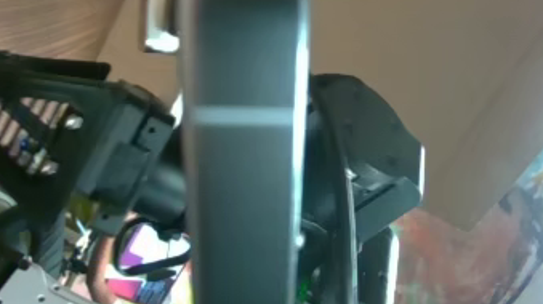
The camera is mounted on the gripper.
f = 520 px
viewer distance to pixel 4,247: 20 inches.
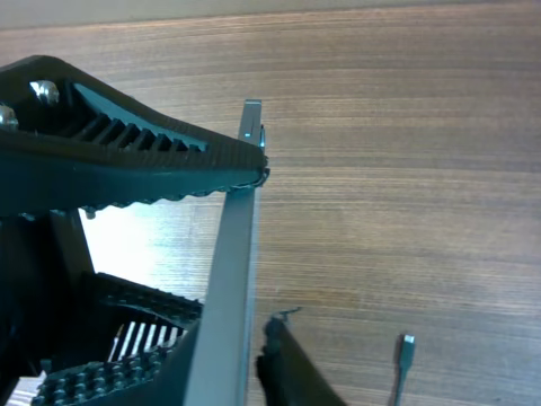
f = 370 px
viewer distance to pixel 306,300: 15 inches.
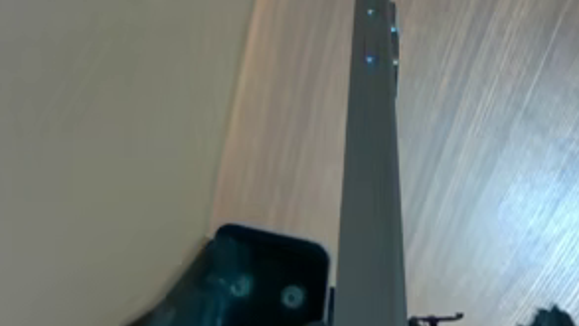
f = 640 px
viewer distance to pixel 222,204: 29 inches.
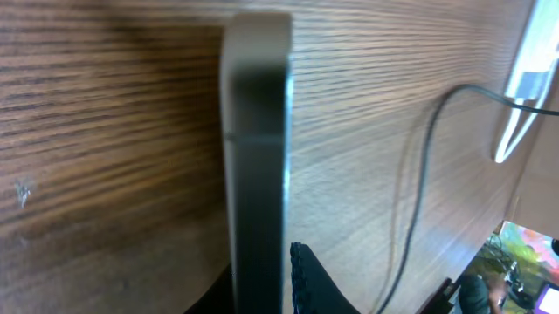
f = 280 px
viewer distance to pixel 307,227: 6 inches.
